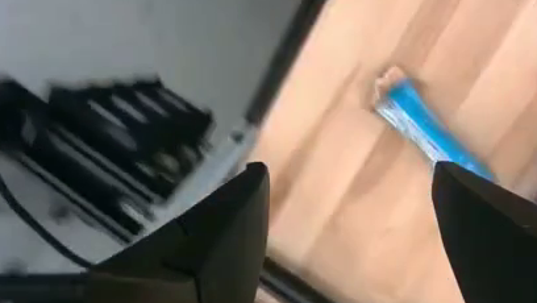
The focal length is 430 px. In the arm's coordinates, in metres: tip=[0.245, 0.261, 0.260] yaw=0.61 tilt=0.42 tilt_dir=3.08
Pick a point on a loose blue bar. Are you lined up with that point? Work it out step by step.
Loose blue bar: pixel (428, 135)
Going straight down, the gripper lands at: (438, 101)
Gap right in the image ≈ -0.005 m
Gap up in the image ≈ -0.027 m
Image right, in the arm's axes = (cos(yaw), sin(yaw)) = (cos(0.61), sin(0.61)) = (0.820, 0.573)
Image up, in the arm's axes = (-sin(yaw), cos(yaw)) = (-0.573, 0.820)
Move = gap right * image right + gap up * image up = -0.005 * (0.820, 0.573) + (-0.027) * (-0.573, 0.820) = (0.011, -0.025) m
New position = tip + move = (0.245, 0.261) + (0.011, -0.025) = (0.256, 0.236) m
Length of the move = sqrt(0.011^2 + (-0.025)^2) = 0.027 m
Lined up (within 0.02 m)? 0.027 >= 0.02, so no
